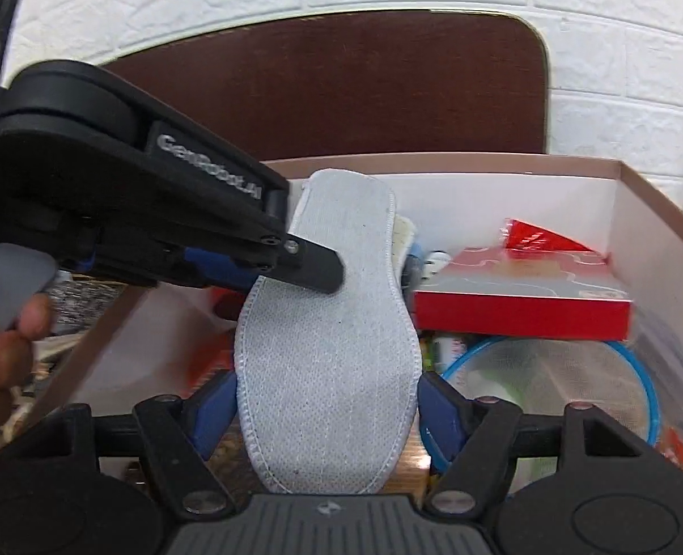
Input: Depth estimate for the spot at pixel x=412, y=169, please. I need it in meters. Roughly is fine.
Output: 0.29
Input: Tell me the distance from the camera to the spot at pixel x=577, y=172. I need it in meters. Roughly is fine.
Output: 0.27
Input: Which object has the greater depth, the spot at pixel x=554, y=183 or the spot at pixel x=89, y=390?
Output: spot at pixel x=554, y=183
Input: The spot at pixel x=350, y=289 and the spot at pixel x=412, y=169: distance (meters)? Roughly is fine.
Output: 0.17
